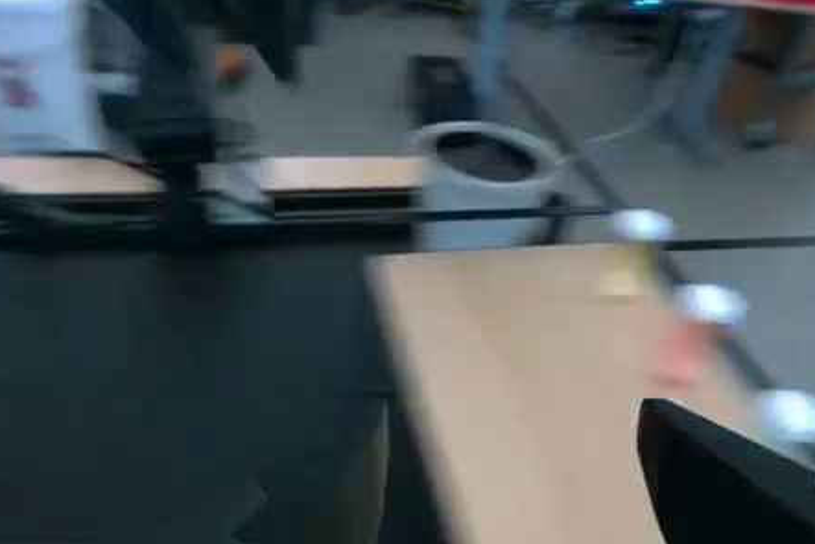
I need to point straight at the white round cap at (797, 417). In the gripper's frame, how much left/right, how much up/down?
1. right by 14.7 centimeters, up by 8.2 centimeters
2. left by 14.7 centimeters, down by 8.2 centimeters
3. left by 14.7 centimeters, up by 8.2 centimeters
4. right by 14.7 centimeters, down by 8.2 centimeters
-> 4
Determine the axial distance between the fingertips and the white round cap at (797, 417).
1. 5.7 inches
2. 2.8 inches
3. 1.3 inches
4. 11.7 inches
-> 1
